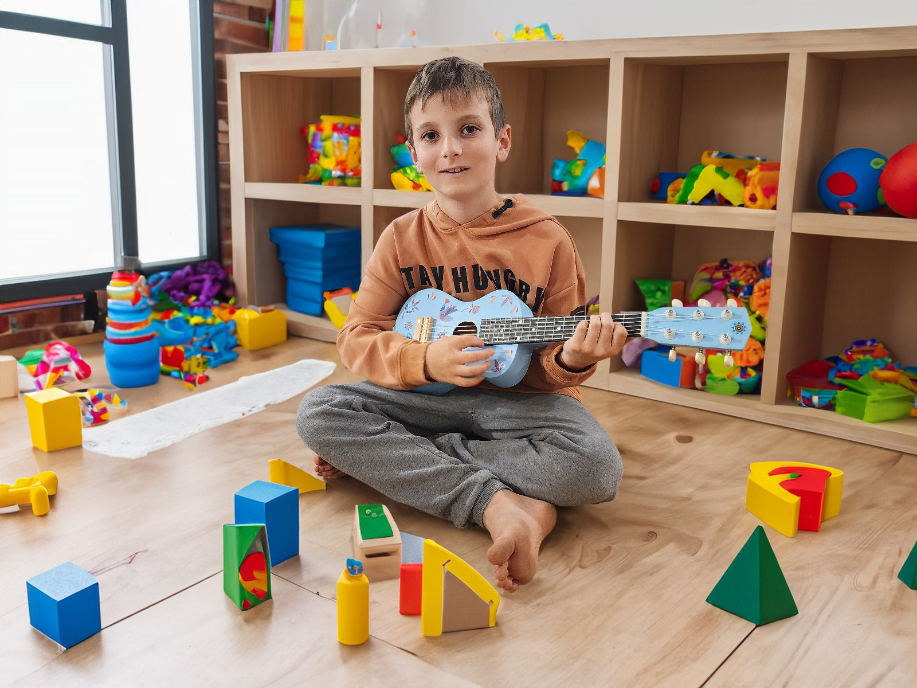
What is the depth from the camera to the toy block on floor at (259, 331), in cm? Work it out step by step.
Edge pixels: (232, 318), (286, 318)
Real size across the line of sight ≈ 14.9 cm
Size in pixels = 286 − 232 = 54 px
Focal length ≈ 830 px
Distance from the camera = focal length × real size / size in pixels = 830 × 14.9 / 54 = 229.0 cm
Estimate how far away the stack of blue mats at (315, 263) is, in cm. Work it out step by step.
Edge pixels: (269, 238), (360, 238)
Real size across the line of sight ≈ 27.0 cm
Size in pixels = 360 − 269 = 91 px
Distance from the camera = focal length × real size / size in pixels = 830 × 27.0 / 91 = 246.3 cm
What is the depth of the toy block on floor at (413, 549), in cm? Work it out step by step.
Edge pixels: (403, 531), (403, 563)
Real size across the line of sight ≈ 4.3 cm
Size in pixels = 563 − 531 = 32 px
Distance from the camera = focal length × real size / size in pixels = 830 × 4.3 / 32 = 111.5 cm
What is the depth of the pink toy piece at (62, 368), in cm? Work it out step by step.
Edge pixels: (34, 381), (90, 368)
Real size across the line of sight ≈ 13.0 cm
Size in pixels = √((90 − 34)² + (381 − 368)²) = 57 px
Distance from the camera = focal length × real size / size in pixels = 830 × 13.0 / 57 = 189.3 cm
